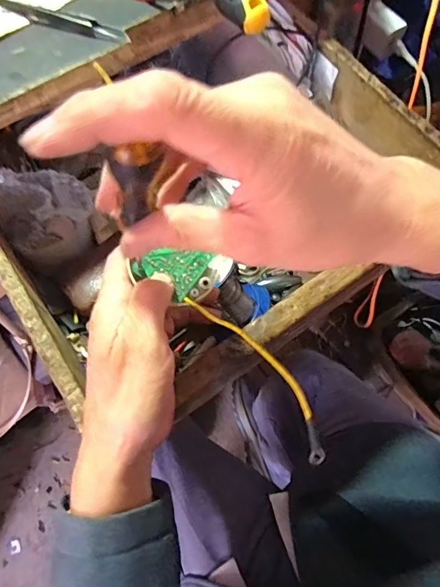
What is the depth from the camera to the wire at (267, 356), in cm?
24.6
